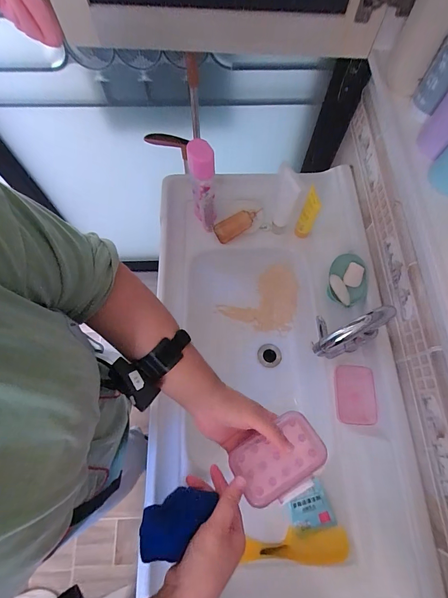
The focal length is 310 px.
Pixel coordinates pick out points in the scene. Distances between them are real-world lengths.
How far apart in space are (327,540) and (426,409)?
0.948 ft

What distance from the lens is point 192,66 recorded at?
2.118ft

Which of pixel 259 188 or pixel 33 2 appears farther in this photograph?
pixel 259 188

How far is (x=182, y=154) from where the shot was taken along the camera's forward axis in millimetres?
809

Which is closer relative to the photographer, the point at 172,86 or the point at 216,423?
the point at 216,423

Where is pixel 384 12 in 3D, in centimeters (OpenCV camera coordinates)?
(21.6, -38.6, 41.3)

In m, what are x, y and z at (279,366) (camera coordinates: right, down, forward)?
(0.143, 0.171, 0.787)

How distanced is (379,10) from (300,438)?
22.70 inches

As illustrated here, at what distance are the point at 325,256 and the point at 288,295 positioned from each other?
0.436ft

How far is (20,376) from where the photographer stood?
0.242 m

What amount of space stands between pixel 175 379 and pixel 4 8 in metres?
0.682

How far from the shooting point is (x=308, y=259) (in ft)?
2.522

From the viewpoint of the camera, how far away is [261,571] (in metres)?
0.526

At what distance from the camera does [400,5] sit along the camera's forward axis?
16.22 inches

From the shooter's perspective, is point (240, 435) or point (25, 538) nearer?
point (25, 538)

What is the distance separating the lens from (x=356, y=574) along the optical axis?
52.4 cm

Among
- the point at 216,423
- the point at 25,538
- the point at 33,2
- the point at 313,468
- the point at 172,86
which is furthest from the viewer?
the point at 172,86

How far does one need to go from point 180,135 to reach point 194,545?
83.8 cm

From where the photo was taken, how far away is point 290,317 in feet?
2.653

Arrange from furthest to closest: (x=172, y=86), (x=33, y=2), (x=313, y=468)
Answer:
(x=172, y=86) → (x=33, y=2) → (x=313, y=468)

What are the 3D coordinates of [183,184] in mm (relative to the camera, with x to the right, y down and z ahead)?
(-98, -278, 749)

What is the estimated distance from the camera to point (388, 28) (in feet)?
1.446

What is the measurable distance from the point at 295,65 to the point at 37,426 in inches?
29.32
